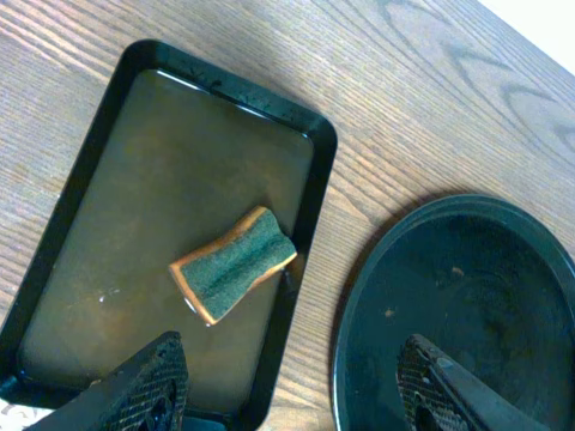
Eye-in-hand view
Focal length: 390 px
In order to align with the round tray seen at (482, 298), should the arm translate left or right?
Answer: The lateral correction needed for the round tray seen at (482, 298) is to the right.
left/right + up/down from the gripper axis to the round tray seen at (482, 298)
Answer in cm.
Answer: The sideways and vertical offset from the gripper's axis to the round tray seen at (482, 298) is 20.9 centimetres right and 19.8 centimetres down.
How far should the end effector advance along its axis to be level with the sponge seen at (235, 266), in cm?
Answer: In the gripper's forward direction, the gap from the tips to the sponge seen at (235, 266) measures 19.2 centimetres.
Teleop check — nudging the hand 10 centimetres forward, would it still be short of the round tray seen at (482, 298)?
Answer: yes
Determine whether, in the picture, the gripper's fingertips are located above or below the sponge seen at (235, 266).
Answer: In the picture, the gripper's fingertips are below the sponge seen at (235, 266).
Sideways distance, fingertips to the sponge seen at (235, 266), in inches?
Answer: The lateral move that lines the hand up with the sponge seen at (235, 266) is 1.8 inches left.
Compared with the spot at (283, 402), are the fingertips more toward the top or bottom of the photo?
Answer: The fingertips are nearer the top of the photo than the spot at (283, 402).
